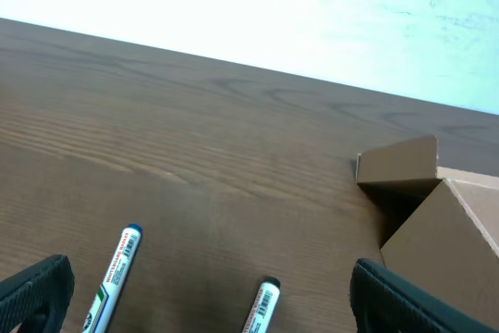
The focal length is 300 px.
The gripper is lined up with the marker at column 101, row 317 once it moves 7 cm left and 11 cm down.
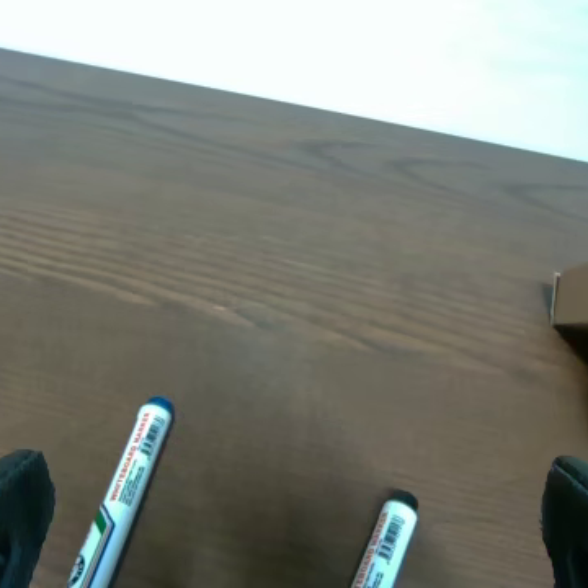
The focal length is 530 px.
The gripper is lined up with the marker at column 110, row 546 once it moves 7 cm left and 11 cm down.
